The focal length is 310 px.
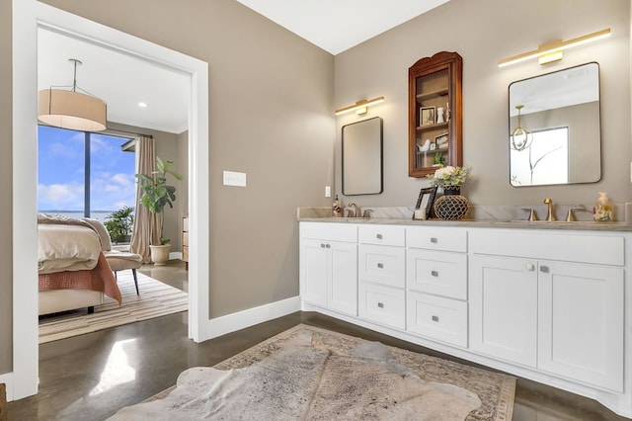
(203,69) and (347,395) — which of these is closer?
(347,395)

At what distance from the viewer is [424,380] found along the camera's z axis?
1.78 metres

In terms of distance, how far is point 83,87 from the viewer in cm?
438

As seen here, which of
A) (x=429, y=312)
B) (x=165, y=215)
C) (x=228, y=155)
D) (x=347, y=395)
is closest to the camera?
(x=347, y=395)

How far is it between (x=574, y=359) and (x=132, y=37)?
3.24 meters

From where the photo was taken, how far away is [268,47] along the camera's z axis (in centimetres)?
290

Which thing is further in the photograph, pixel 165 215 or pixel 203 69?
pixel 165 215

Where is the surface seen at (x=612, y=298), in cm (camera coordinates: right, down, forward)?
(148, 44, 155)

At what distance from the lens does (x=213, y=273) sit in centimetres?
250

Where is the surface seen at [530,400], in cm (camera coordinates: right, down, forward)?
(112, 99, 163)

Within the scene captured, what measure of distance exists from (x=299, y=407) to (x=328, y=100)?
2993mm

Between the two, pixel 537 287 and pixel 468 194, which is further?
pixel 468 194

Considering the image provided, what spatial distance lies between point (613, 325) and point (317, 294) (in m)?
2.05

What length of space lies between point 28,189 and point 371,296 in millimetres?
2330

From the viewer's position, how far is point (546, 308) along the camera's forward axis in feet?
5.70

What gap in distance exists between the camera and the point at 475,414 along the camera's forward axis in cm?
149

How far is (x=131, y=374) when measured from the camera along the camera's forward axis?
74.5 inches

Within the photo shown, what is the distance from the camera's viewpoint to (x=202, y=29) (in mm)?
2432

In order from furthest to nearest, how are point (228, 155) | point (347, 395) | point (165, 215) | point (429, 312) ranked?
point (165, 215), point (228, 155), point (429, 312), point (347, 395)

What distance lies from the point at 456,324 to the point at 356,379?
0.79 meters

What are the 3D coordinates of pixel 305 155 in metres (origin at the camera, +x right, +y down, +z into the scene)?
(-0.11, -0.57, 3.26)

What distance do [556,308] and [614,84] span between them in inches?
58.4

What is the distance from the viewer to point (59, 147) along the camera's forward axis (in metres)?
6.07
